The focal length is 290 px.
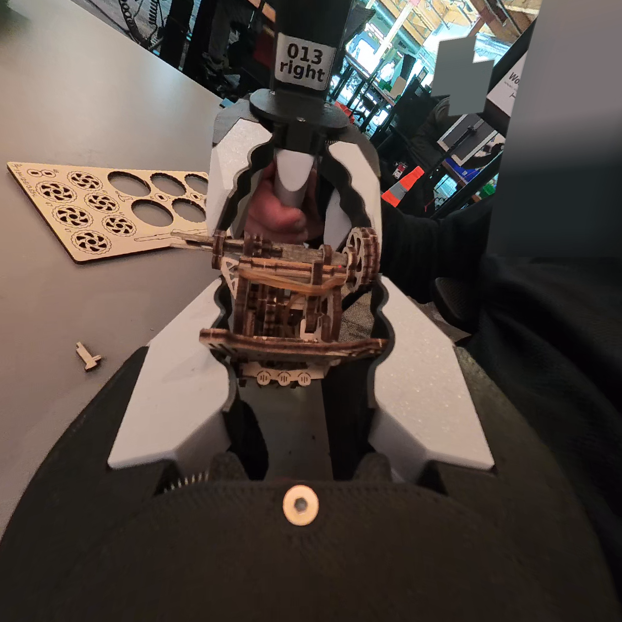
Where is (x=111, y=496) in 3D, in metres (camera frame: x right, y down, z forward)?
(-0.038, 0.035, 0.053)

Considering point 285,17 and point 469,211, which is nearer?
point 285,17

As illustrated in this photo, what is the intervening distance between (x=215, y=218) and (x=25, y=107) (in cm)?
24.9

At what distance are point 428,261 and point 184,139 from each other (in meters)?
0.340

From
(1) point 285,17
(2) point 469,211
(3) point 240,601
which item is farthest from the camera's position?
(2) point 469,211

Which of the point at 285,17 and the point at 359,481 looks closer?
the point at 359,481

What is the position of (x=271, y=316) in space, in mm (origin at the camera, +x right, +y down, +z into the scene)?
(-17, 2, 120)

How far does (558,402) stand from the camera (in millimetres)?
174

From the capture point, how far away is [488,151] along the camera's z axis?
1709 millimetres

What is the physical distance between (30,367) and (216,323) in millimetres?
113

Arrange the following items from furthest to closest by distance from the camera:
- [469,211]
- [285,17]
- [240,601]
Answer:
[469,211], [285,17], [240,601]

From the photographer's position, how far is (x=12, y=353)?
13.5cm

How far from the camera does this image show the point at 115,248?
19.6 cm

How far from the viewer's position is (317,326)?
12.2 cm

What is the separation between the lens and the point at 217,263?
125 mm

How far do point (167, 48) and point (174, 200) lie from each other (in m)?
1.514

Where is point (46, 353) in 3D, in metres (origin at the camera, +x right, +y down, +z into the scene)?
(-0.135, 0.021, 0.142)

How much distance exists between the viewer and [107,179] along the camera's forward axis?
225mm

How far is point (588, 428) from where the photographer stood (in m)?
0.159

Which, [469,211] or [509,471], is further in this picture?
[469,211]

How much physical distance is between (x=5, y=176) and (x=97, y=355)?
148 mm

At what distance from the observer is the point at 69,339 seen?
152mm

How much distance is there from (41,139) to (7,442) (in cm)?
23.2
